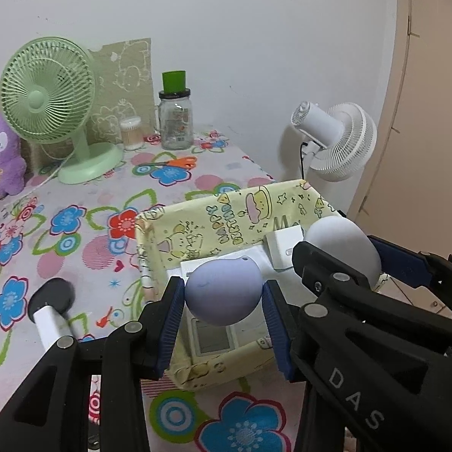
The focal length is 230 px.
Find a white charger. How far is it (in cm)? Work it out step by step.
Location: (281, 241)
Endpoints: (281, 228), (291, 267)
Size in pixels = sqrt((291 - 281)**2 + (267 - 228)**2) = 40 px
Real size ~ 4.6 cm
Distance = focal length * real size / size in pixels = 230 * 4.6 / 40 = 26.4 cm
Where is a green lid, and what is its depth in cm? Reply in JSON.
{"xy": [173, 80], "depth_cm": 42.6}
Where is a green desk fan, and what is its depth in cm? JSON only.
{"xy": [48, 82], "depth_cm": 25.2}
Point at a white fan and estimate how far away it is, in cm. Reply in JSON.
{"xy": [342, 133], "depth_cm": 62.7}
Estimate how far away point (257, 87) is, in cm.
64.0
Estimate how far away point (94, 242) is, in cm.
31.7
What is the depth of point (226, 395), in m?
0.178
